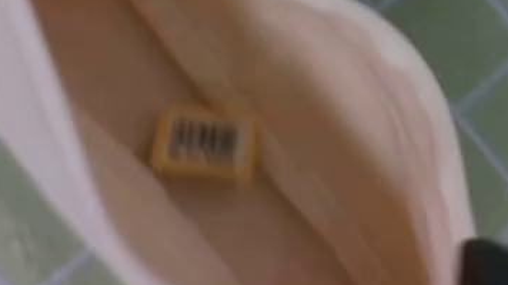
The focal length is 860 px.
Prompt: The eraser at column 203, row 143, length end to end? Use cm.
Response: 3.6 centimetres

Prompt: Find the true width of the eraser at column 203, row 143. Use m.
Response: 0.024 metres

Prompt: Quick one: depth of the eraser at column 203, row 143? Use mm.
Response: 295 millimetres

